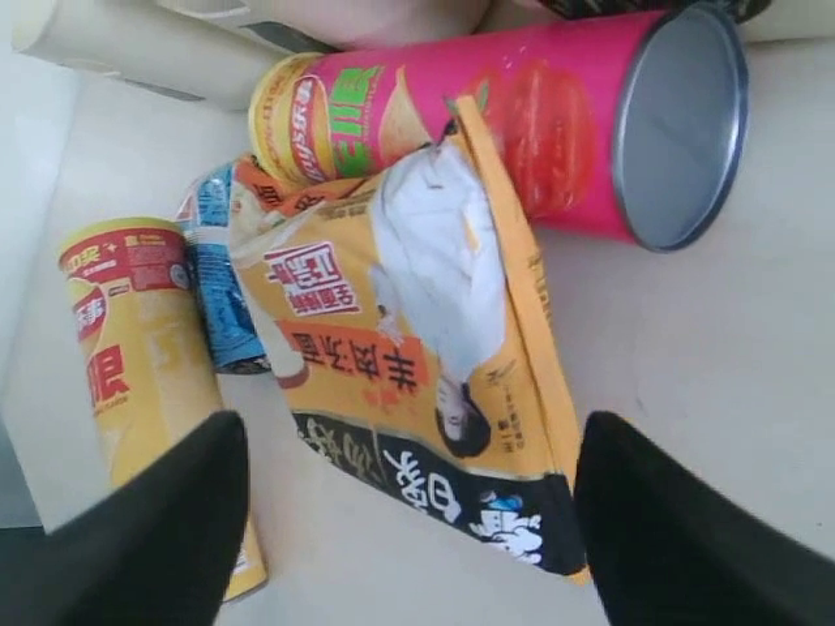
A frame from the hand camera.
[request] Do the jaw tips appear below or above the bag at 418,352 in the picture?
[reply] Below.
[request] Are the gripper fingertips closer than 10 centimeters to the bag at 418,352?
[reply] Yes.
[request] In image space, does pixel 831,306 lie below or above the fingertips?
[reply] Above.
